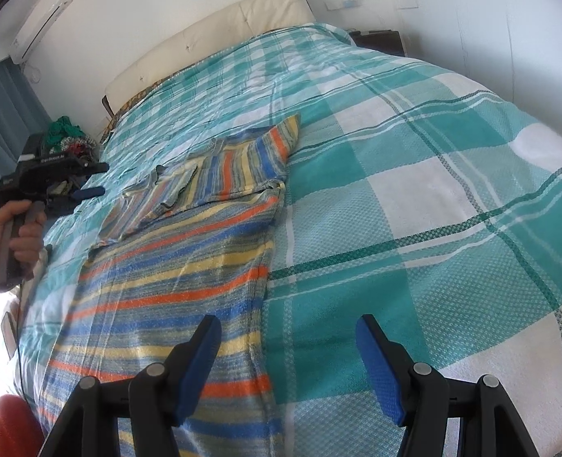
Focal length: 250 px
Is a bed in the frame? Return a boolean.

True

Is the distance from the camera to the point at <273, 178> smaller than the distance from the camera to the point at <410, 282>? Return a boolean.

False

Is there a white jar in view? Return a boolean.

False

